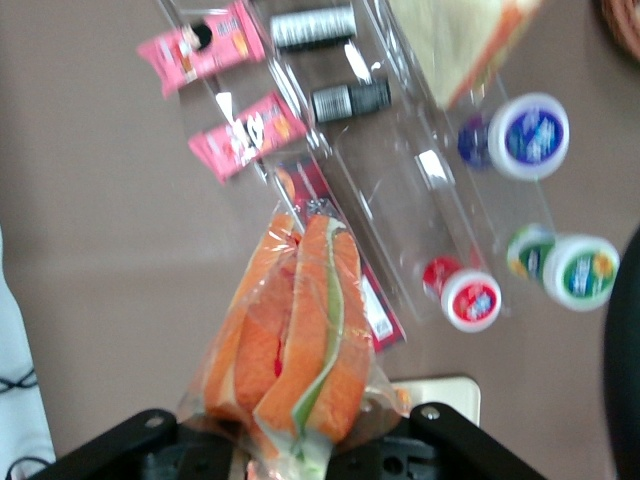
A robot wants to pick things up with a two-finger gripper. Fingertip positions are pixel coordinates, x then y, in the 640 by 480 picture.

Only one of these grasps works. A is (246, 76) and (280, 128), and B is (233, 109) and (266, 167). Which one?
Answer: B

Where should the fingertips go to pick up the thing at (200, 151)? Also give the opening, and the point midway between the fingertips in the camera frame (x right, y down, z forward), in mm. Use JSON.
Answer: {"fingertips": [[234, 111], [265, 165]], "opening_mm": 70, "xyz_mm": [-87, -120, 452]}

